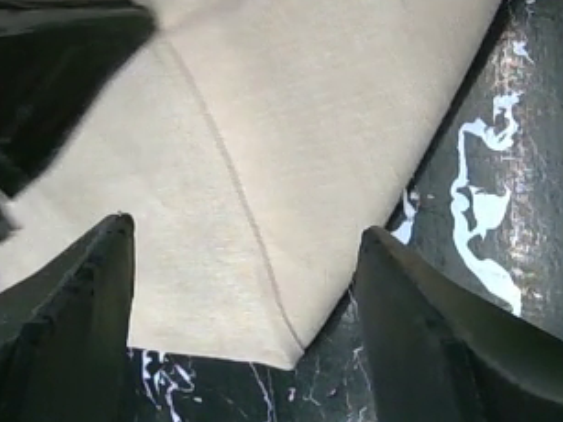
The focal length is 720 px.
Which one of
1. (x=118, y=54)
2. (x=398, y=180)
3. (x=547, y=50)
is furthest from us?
(x=398, y=180)

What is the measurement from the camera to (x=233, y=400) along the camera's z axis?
40.1 centimetres

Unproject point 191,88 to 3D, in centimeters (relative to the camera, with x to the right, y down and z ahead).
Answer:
(-4.4, -6.0, 34.7)

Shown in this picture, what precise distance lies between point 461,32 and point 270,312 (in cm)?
17.3

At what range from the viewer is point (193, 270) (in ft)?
1.275

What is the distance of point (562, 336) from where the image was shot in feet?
0.872

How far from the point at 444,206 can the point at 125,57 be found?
0.135 m

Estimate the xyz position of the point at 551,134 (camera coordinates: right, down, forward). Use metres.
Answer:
(0.090, -0.026, 0.244)

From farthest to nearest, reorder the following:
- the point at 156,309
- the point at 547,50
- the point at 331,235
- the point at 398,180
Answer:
the point at 156,309 > the point at 331,235 > the point at 398,180 > the point at 547,50

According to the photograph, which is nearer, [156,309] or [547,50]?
[547,50]

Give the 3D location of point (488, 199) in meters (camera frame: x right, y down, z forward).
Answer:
(0.075, -0.005, 0.266)

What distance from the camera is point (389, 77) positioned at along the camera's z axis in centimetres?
27.5

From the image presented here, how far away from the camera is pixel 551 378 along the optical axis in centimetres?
7.2

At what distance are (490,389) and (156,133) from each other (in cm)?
31.9

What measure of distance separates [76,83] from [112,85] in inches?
5.18

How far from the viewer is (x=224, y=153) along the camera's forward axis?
1.135 ft

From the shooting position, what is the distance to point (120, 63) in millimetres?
269

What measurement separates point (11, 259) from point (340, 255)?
11.74 inches

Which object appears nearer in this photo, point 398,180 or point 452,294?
point 452,294

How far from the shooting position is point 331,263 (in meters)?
0.325

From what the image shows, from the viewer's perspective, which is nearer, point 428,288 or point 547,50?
point 428,288

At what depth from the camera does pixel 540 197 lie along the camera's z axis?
0.833 ft

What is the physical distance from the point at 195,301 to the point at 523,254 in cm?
19.0
